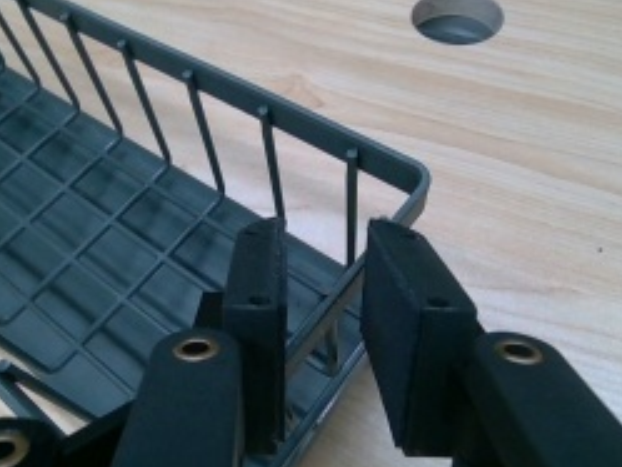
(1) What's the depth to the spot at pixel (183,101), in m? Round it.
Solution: 0.29m
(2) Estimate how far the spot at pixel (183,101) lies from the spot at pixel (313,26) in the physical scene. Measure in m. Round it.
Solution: 0.09m
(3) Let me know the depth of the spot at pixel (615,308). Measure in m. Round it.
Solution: 0.21m
